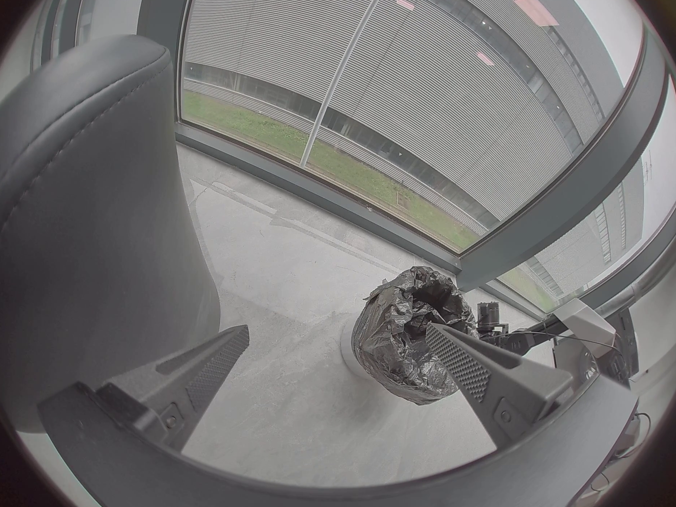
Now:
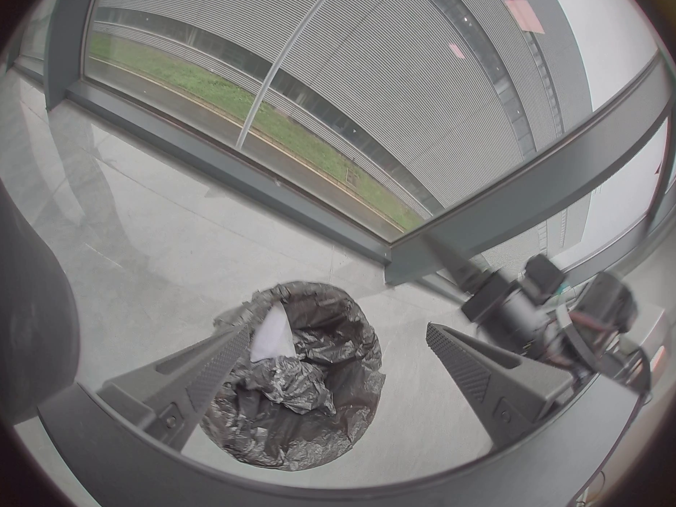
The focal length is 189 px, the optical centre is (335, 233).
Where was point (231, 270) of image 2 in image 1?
[344, 276]
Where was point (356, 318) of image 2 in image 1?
[456, 293]
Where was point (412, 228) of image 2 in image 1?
[476, 239]
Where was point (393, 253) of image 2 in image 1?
[462, 263]
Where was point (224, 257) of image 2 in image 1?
[339, 266]
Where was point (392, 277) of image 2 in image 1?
[462, 284]
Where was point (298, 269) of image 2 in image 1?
[390, 276]
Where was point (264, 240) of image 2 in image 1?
[363, 253]
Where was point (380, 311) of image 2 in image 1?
hidden
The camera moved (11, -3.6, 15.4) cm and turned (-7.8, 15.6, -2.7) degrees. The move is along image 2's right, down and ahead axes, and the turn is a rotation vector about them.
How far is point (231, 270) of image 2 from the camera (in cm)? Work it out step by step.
Match in image 1: (344, 276)
Lens distortion: too large to triangulate
Depth by eye ≈ 39.3 cm
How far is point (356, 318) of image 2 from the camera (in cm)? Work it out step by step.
Match in image 1: (456, 293)
Lens distortion: too large to triangulate
Depth by eye ≈ 25.2 cm
